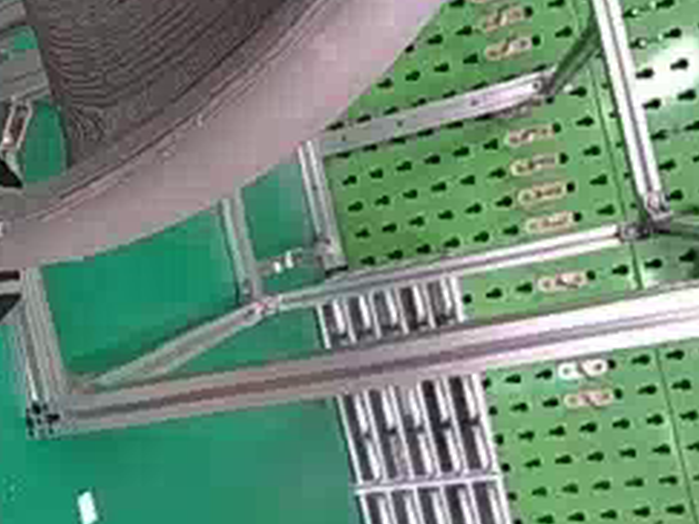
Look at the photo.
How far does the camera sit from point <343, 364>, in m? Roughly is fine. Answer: 0.30
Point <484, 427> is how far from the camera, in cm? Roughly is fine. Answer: 98
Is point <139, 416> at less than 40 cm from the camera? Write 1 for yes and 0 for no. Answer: 1
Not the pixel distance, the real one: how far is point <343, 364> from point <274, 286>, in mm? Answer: 502
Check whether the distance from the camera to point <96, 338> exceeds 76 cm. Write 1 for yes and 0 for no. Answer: 0
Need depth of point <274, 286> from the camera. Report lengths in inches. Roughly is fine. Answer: 31
